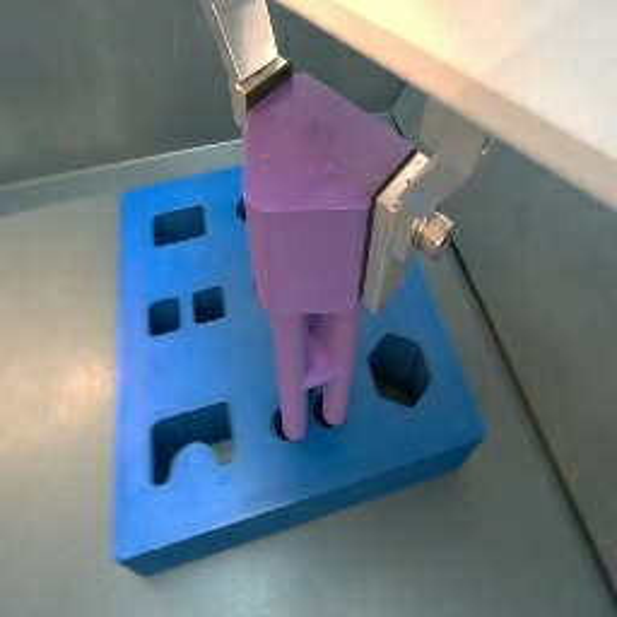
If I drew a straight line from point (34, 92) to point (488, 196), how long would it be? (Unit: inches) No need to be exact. Around 17 inches, point to point.
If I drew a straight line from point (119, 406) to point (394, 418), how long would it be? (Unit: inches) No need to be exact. Around 7 inches, point to point.
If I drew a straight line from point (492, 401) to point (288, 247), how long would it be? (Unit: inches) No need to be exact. Around 10 inches, point to point.
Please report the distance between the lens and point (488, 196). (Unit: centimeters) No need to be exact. 34 centimeters from the camera.
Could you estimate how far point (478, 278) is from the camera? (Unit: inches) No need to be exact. Roughly 13 inches from the viewpoint.
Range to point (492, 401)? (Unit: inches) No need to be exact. Close to 12 inches.
